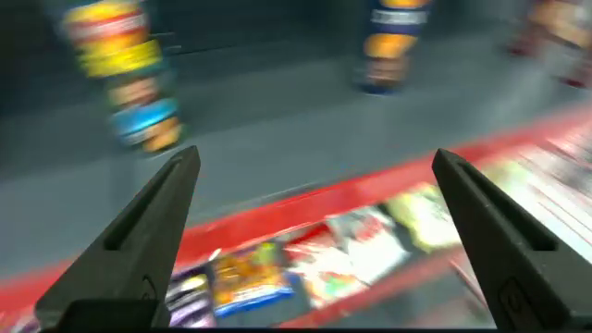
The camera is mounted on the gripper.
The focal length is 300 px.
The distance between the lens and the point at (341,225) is 74.4 centimetres.
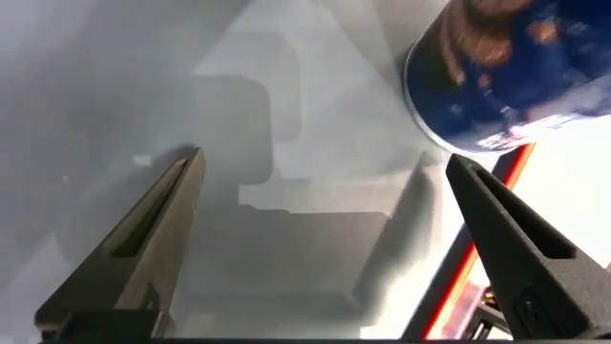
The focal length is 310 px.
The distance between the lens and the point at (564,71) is 8.1 centimetres.
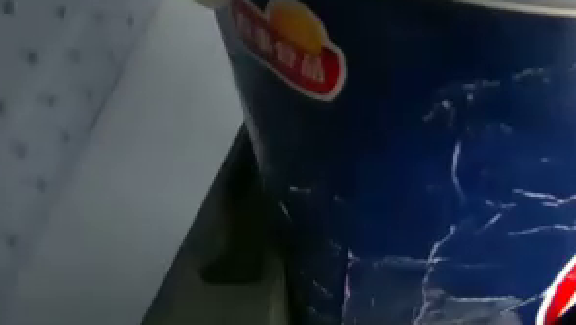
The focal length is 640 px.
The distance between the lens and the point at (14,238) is 26.9 centimetres.
